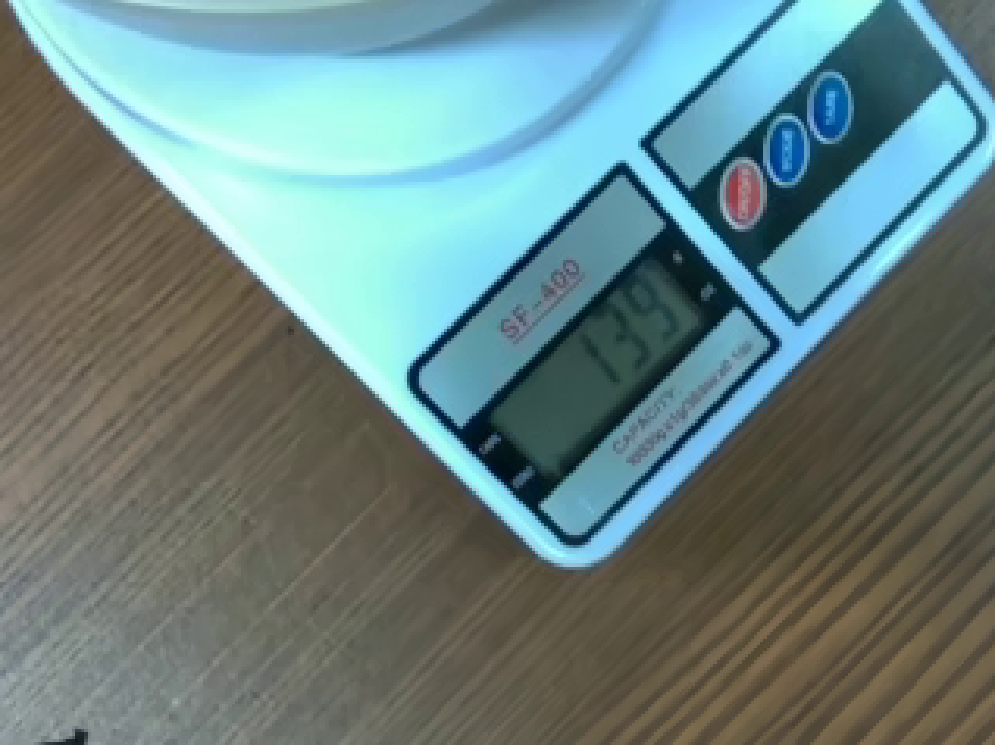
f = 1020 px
The physical width of the display at <602, 364> comes out to two centimetres.
The length of the display at <602, 364> is about five centimetres.
